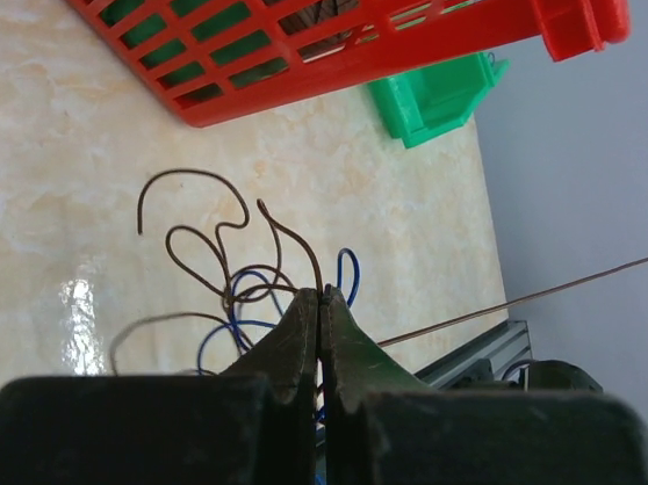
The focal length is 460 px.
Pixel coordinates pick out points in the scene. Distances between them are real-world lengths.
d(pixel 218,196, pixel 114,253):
8.6 cm.
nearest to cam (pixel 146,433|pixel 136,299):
Pixel 146,433.
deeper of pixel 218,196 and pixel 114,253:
Pixel 218,196.
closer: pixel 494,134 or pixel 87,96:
Pixel 87,96.
